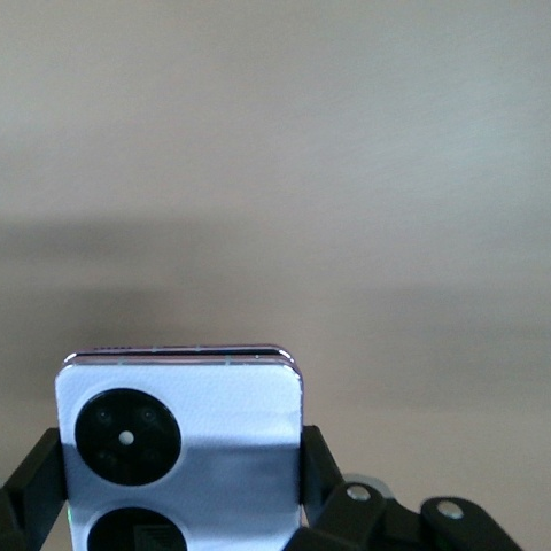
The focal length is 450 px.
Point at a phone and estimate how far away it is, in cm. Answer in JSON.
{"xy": [179, 443], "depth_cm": 12.6}
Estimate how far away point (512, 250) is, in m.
0.30
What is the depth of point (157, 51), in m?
0.31
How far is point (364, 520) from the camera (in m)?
0.10
